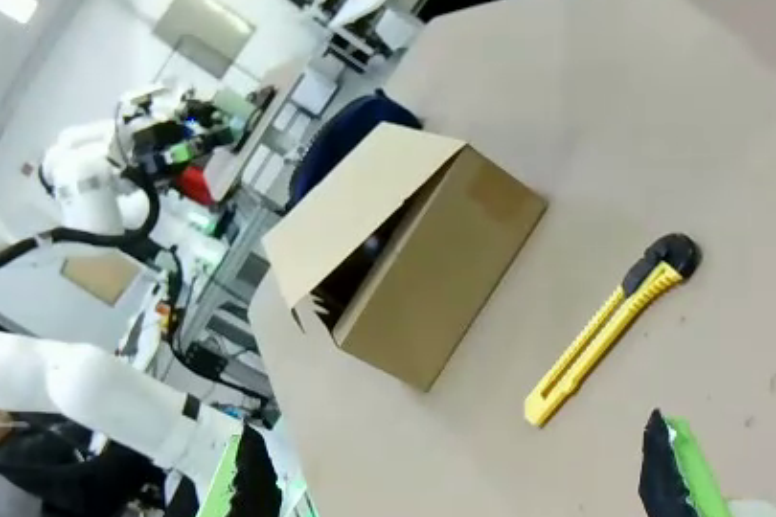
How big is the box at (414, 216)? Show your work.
Actual size ≈ 17.4 cm
Edge pixels: (332, 333), (466, 144)
Size in the image = √((466 - 332)² + (333 - 144)²) = 232 px
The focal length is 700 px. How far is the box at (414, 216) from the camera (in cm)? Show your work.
Depth = focal length · actual size / size in the image = 700 · 17.4 / 232 = 52.5 cm
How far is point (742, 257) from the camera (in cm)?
35.4
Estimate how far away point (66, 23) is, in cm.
511.3
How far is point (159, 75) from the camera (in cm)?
550.1
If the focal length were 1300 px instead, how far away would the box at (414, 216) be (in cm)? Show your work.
Depth = focal length · actual size / size in the image = 1300 · 17.4 / 232 = 97.5 cm
